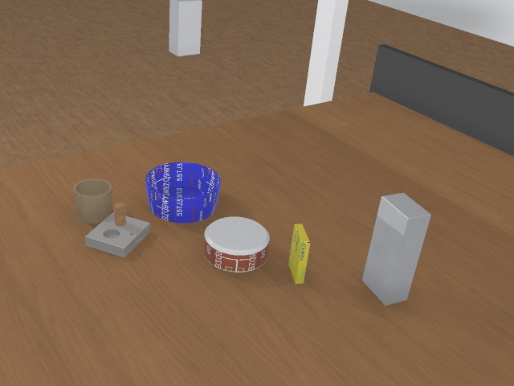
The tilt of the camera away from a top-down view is 60 degrees.
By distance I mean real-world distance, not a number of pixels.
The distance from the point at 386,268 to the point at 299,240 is 11.0 cm.
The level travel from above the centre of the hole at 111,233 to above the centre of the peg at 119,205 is 2.6 cm.
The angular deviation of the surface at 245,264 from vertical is 0 degrees.
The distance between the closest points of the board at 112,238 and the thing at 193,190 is 3.3 cm.
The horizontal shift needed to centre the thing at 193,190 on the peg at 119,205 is 11.3 cm.
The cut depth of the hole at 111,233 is 0.6 cm.
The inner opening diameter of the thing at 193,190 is 10.4 cm.
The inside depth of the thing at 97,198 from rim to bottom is 4.1 cm.
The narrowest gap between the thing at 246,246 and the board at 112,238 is 8.2 cm.
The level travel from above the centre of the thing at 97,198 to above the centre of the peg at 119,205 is 6.0 cm.
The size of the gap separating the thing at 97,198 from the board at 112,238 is 0.8 cm.
